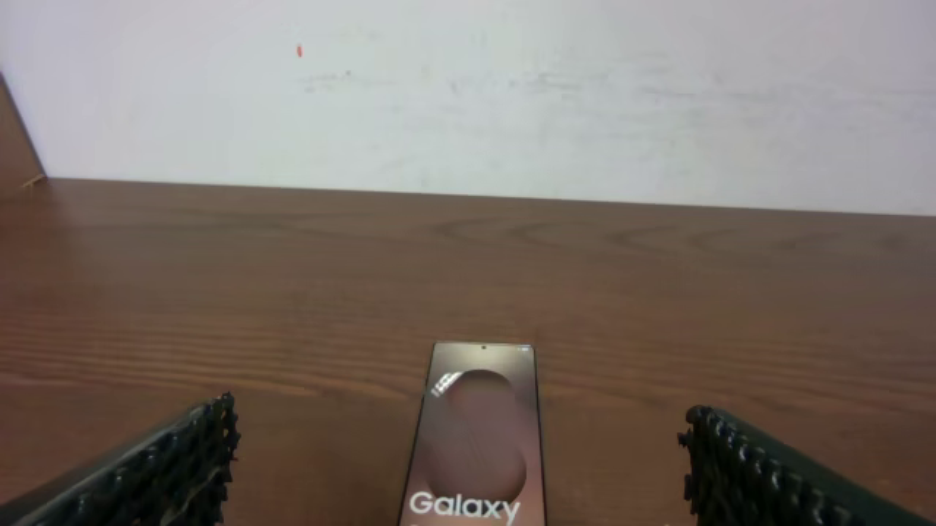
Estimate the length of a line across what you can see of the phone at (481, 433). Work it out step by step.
Actual span ~ 7.6 cm
Edges: (417, 433), (540, 433)
Span in the image = 540 - 417 = 123 px
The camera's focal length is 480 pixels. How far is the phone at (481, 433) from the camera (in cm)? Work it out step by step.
Distance = focal length * actual span / span in the image = 480 * 7.6 / 123 = 29.7 cm
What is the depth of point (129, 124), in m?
0.574
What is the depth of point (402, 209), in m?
0.570
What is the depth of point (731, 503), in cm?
8.1
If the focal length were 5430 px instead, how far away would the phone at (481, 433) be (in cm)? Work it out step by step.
Distance = focal length * actual span / span in the image = 5430 * 7.6 / 123 = 335.5 cm
